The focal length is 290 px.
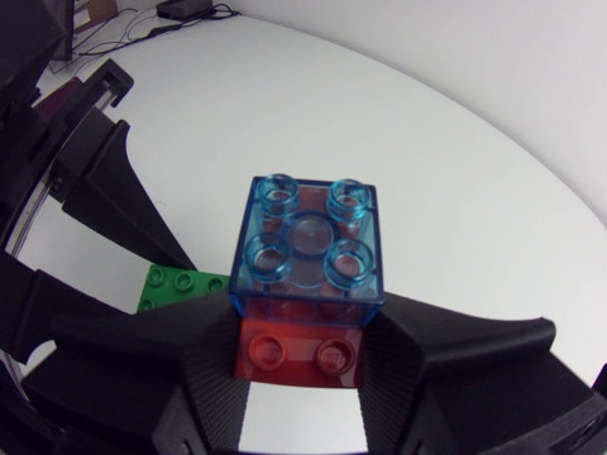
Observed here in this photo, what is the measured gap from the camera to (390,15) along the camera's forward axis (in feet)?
1.613

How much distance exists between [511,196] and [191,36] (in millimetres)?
860

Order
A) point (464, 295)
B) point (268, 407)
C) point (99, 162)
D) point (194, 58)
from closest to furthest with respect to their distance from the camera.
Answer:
point (99, 162) → point (268, 407) → point (464, 295) → point (194, 58)

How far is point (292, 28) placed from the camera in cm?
67.2

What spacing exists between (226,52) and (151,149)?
1.131 ft

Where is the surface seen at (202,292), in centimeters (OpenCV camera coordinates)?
(-4.4, 2.9, 11.9)

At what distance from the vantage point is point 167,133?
40.7 centimetres

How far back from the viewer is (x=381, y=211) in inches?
13.74

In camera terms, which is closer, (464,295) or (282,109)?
(464,295)

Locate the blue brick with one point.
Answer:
(307, 247)

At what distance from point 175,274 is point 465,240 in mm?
343

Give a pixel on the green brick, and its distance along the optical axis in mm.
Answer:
(177, 286), 119 mm

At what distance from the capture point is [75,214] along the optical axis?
101 mm

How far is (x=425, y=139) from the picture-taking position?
17.02 inches

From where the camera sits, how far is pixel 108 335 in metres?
0.039

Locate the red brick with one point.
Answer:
(300, 348)

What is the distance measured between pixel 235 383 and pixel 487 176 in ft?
1.570

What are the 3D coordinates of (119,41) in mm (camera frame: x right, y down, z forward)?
(-620, -609, 659)

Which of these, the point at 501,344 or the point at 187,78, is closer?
the point at 501,344

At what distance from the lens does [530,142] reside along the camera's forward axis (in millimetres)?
458
